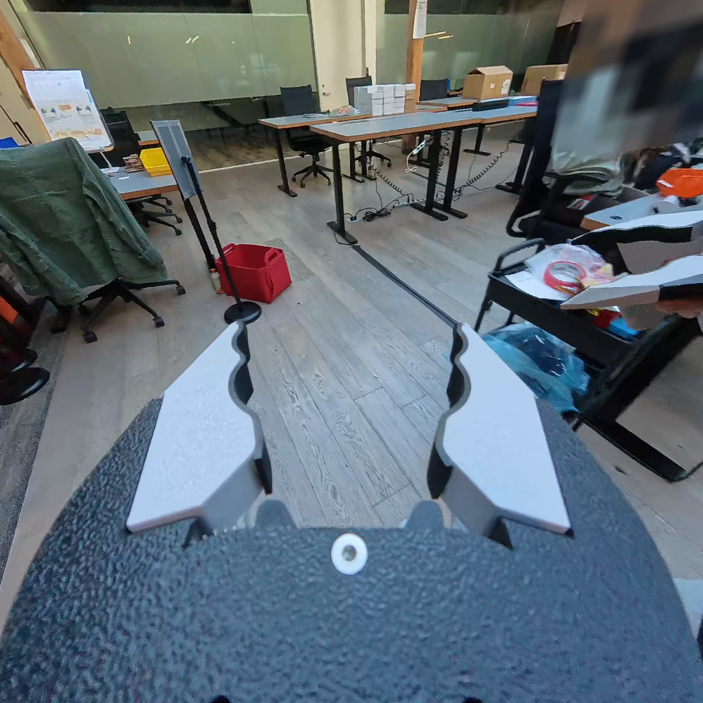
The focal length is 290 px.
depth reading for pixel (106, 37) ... 3.95 m
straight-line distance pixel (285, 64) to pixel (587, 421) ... 6.58 m
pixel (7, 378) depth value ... 1.59 m
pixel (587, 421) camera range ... 1.26 m
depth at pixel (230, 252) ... 2.12 m
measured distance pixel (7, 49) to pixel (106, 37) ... 1.70 m
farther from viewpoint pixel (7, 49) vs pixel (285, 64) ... pixel (285, 64)
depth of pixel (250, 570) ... 0.05 m
